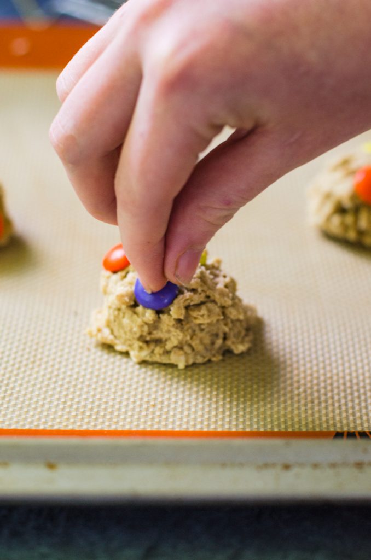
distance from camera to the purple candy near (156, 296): 293 millimeters
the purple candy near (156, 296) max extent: 13 millimeters
